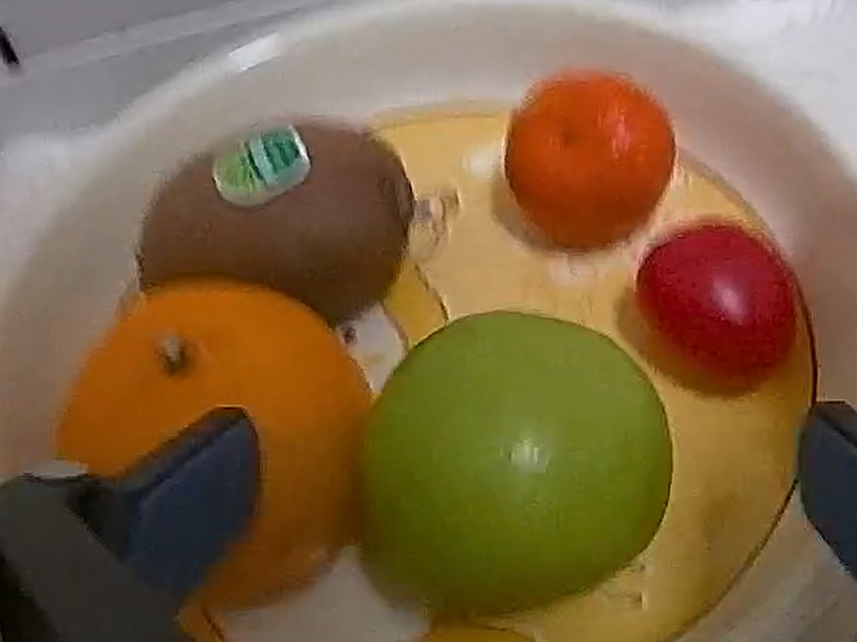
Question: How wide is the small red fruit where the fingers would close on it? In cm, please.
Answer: I'd put it at 3.4 cm.

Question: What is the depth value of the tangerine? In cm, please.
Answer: Somewhere near 22.7 cm.

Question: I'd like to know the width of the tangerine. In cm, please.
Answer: About 3.8 cm, judging by the image.

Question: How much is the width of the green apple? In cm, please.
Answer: 4.9 cm or so.

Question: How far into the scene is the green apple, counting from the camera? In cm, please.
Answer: Somewhere near 15.2 cm.

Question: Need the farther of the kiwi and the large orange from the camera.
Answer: the kiwi

